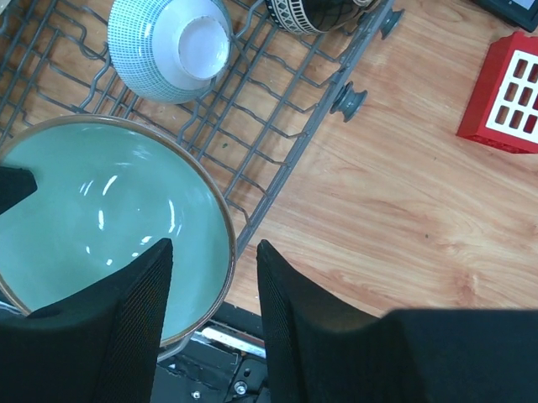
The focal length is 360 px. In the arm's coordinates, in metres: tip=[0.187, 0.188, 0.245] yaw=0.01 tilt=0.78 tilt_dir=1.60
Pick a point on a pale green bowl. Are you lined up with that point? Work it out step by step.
Pale green bowl: at (125, 193)
Spot straight below the gripper: (215, 239)
Gap right in the picture ≈ -0.046 m
Gap up in the picture ≈ 0.019 m
Picture right, in the arm's axes = (cos(yaw), sin(yaw)) = (cos(0.01), sin(0.01)) = (1.000, 0.010)
Picture up, in the arm's axes = (-sin(yaw), cos(yaw)) = (-0.010, 1.000)
Move = gap right * picture right + gap up * picture up = -0.046 * (1.000, 0.010) + 0.019 * (-0.010, 1.000) = (-0.046, 0.019) m
Goal = tip + move = (0.187, 0.188) + (-0.046, 0.019) = (0.141, 0.207) m
Length of the move = sqrt((-0.046)^2 + 0.019^2) = 0.050 m
Lined up (within 0.02 m)? 0.050 >= 0.02, so no
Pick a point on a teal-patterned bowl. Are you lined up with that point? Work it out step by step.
Teal-patterned bowl: at (167, 34)
Spot straight below the gripper: (215, 239)
Gap right in the picture ≈ -0.042 m
Gap up in the picture ≈ 0.132 m
Picture right, in the arm's axes = (cos(yaw), sin(yaw)) = (cos(0.01), sin(0.01)) = (1.000, 0.010)
Picture up, in the arm's axes = (-sin(yaw), cos(yaw)) = (-0.010, 1.000)
Move = gap right * picture right + gap up * picture up = -0.042 * (1.000, 0.010) + 0.132 * (-0.010, 1.000) = (-0.043, 0.132) m
Goal = tip + move = (0.187, 0.188) + (-0.043, 0.132) = (0.144, 0.320) m
Length of the move = sqrt((-0.043)^2 + 0.132^2) = 0.139 m
Lined up (within 0.02 m)? 0.139 >= 0.02, so no
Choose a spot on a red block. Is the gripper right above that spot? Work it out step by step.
Red block: at (529, 66)
Spot straight below the gripper: (215, 239)
Gap right in the picture ≈ 0.278 m
Gap up in the picture ≈ 0.126 m
Picture right, in the arm's axes = (cos(yaw), sin(yaw)) = (cos(0.01), sin(0.01)) = (1.000, 0.010)
Picture up, in the arm's axes = (-sin(yaw), cos(yaw)) = (-0.010, 1.000)
Move = gap right * picture right + gap up * picture up = 0.278 * (1.000, 0.010) + 0.126 * (-0.010, 1.000) = (0.277, 0.129) m
Goal = tip + move = (0.187, 0.188) + (0.277, 0.129) = (0.464, 0.317) m
Length of the move = sqrt(0.277^2 + 0.129^2) = 0.306 m
Lined up (within 0.02 m)? 0.306 >= 0.02, so no
